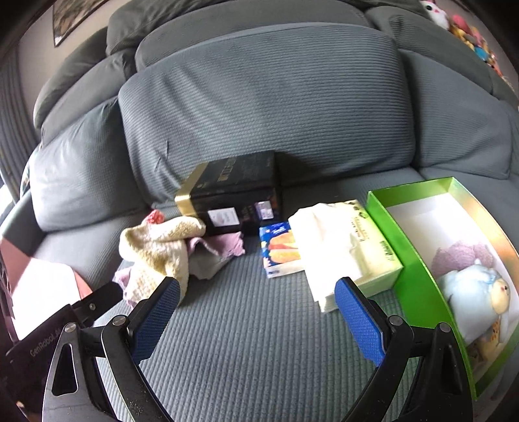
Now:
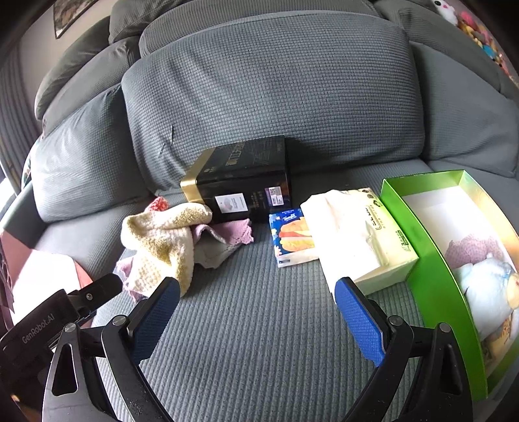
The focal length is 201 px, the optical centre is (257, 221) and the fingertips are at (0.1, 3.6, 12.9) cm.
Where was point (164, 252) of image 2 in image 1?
[160, 263]
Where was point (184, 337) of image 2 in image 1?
[179, 343]
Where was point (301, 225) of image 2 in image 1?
[289, 237]
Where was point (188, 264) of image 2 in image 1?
[183, 275]
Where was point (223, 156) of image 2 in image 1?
[215, 172]
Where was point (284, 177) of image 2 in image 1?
[273, 191]
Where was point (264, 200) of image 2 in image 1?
[254, 214]
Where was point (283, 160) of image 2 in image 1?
[272, 175]
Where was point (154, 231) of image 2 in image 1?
[150, 243]
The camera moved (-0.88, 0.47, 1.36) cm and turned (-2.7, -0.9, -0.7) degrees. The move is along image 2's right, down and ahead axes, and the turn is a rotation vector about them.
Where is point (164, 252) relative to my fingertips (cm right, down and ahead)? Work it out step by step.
Match in image 1: (160, 263)
Lens distortion: too large to triangulate
Estimated depth ≈ 23.7 cm
Right of the camera ≈ -12.1 cm
Down from the camera ≈ 3.9 cm
Offset = (right, down, depth) − fingertips = (-12.1, 3.9, 23.7) − (0.1, 3.6, 12.9) = (-12.2, 0.3, 10.8) cm
Between the fingers? no
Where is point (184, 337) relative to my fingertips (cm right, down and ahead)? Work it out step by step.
Match in image 1: (179, 343)
Lens distortion: too large to triangulate
Estimated depth ≈ 19.6 cm
Right of the camera ≈ -8.6 cm
Down from the camera ≈ 13.5 cm
Offset = (right, down, depth) − fingertips = (-8.6, 13.5, 19.6) − (0.1, 3.6, 12.9) = (-8.7, 9.9, 6.7) cm
Between the fingers? no
